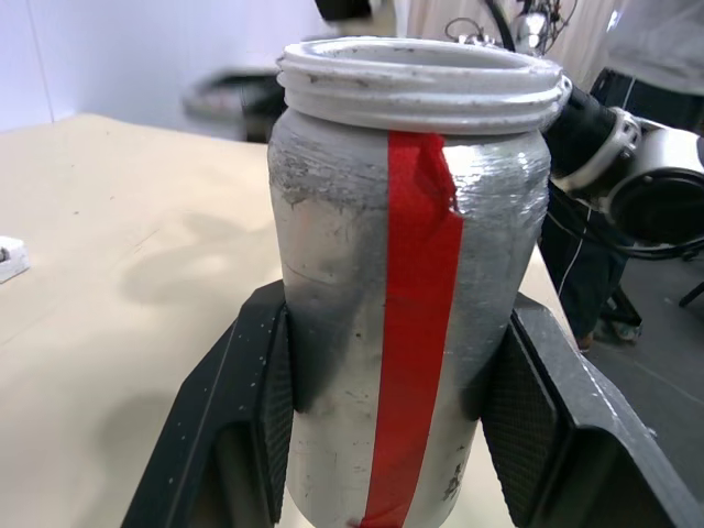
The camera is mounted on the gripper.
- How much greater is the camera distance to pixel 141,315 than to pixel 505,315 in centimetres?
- 23.0 centimeters.
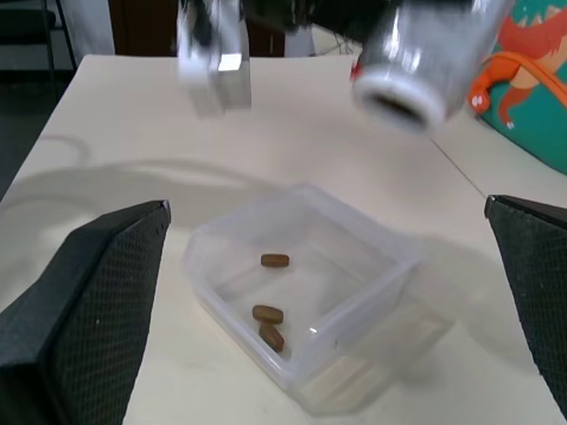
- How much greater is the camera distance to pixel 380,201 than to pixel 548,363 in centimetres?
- 31.6 centimeters.
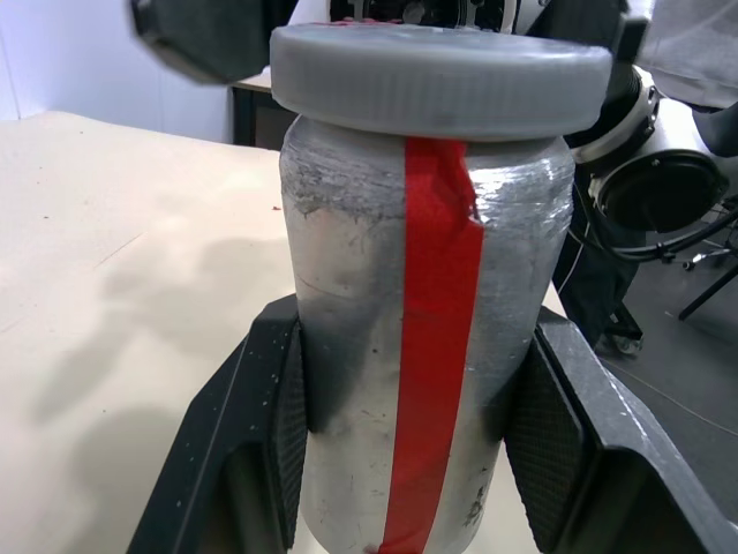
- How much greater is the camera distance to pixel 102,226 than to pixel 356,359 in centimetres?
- 34.0 centimeters.
